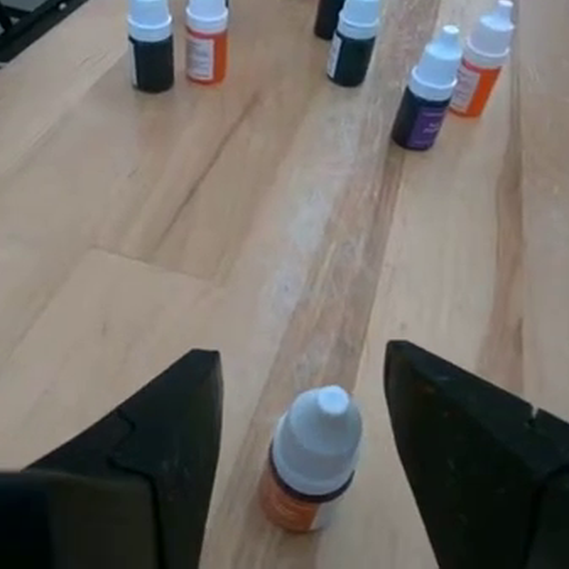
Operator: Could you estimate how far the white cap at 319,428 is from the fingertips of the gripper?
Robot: about 0.5in
